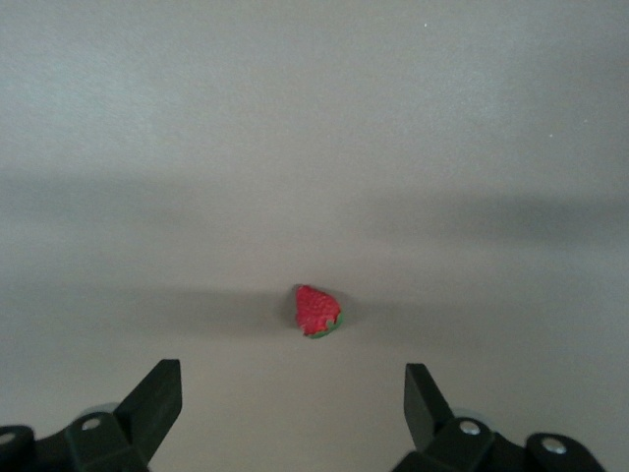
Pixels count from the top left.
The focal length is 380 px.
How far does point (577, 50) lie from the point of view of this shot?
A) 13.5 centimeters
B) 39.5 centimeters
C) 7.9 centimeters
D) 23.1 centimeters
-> D
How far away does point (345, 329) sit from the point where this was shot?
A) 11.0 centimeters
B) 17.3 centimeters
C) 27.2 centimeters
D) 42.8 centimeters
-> C
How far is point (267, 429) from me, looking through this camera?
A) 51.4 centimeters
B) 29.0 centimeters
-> B
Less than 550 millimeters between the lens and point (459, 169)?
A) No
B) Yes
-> B
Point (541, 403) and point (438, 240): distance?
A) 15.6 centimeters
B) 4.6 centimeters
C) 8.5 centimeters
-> A
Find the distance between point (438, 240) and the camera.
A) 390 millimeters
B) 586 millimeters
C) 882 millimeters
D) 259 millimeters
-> D
